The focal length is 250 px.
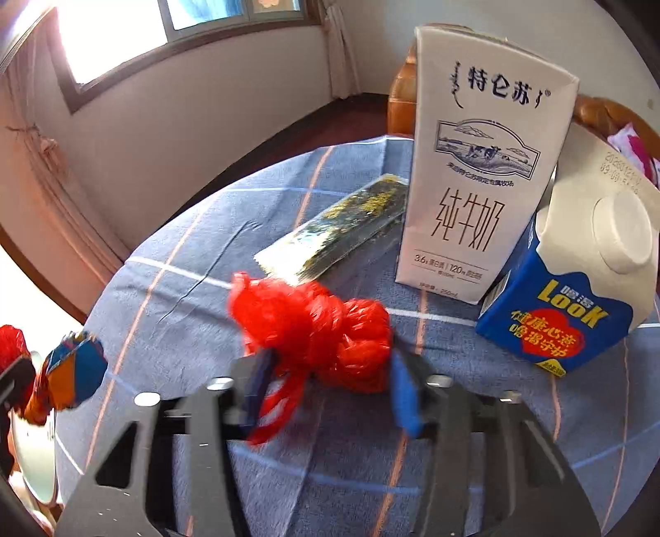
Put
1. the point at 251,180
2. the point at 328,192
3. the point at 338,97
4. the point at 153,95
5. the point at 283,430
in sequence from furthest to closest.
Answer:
the point at 338,97 → the point at 153,95 → the point at 251,180 → the point at 328,192 → the point at 283,430

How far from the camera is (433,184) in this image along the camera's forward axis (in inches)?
3.48

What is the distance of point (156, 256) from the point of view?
0.177 metres

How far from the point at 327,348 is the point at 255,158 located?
1.633m

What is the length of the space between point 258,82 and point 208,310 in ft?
5.370

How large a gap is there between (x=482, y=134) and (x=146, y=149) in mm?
1279

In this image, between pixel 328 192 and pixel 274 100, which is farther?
pixel 274 100

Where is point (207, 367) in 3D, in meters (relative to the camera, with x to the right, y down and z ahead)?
(-0.068, 0.055, 0.128)

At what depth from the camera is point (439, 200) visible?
0.303ft

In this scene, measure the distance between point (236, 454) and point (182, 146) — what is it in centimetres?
134.6

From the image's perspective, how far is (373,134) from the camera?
1.653m

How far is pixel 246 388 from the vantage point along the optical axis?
73 millimetres

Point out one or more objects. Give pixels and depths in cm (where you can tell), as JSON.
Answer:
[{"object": "bunched red plastic bag", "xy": [314, 326], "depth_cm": 10.1}, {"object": "tall white milk carton", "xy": [483, 165], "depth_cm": 7.2}, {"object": "tilted blue carton", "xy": [569, 306]}]

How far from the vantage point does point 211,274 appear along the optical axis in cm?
16.3

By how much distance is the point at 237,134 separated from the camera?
4.216 feet

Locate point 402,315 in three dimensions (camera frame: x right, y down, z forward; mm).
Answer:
(42, 24, 134)

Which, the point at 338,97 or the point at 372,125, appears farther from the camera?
the point at 338,97

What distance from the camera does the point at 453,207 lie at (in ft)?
0.300
